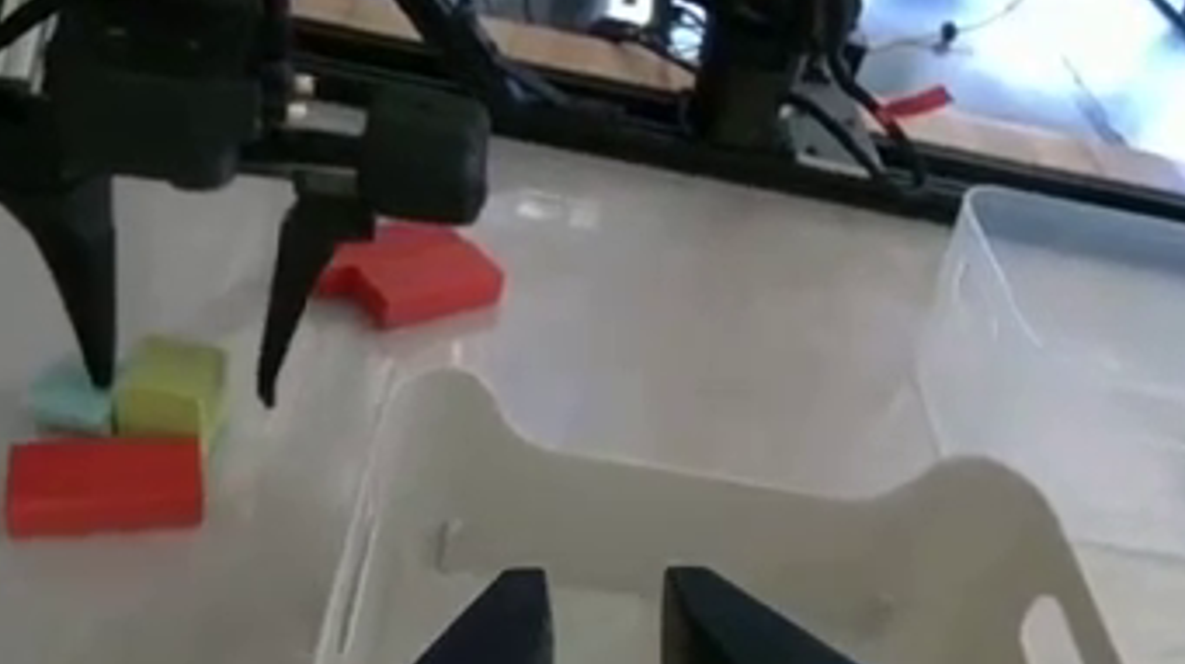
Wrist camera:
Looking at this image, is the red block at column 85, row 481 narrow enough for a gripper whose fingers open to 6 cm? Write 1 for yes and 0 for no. 1
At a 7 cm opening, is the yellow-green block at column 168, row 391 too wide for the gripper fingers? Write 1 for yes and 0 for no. 0
